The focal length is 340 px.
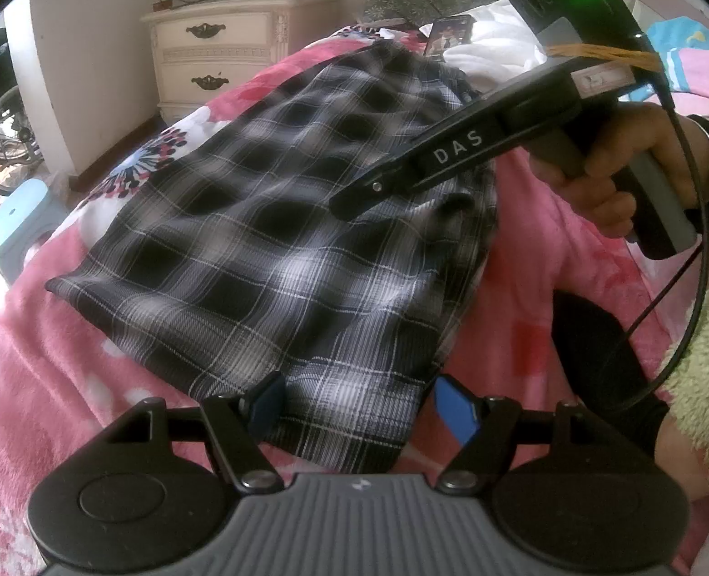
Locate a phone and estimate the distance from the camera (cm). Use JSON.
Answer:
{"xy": [448, 34], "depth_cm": 45.8}

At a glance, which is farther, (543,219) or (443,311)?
(543,219)

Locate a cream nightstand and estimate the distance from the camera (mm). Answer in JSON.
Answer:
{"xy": [216, 58], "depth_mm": 803}

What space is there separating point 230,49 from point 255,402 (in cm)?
105.7

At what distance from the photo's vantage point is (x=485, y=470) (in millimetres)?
60

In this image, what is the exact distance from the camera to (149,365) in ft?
0.48

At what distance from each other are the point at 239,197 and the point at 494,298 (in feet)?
0.63

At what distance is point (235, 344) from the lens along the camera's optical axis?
15.9 cm

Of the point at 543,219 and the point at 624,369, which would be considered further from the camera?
the point at 543,219

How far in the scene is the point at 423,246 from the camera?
0.655 ft

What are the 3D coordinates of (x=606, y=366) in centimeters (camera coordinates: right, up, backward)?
(19.3, -5.9, -20.2)

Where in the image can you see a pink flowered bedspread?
[61,354]

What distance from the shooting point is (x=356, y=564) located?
38mm

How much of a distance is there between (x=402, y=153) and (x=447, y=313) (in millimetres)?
94

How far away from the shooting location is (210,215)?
0.20 meters

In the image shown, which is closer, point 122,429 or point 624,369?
point 122,429

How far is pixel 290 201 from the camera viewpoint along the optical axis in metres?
0.22

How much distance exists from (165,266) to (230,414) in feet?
0.44

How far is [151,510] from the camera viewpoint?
44 mm

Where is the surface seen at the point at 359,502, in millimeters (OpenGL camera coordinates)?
(1, -39, -54)
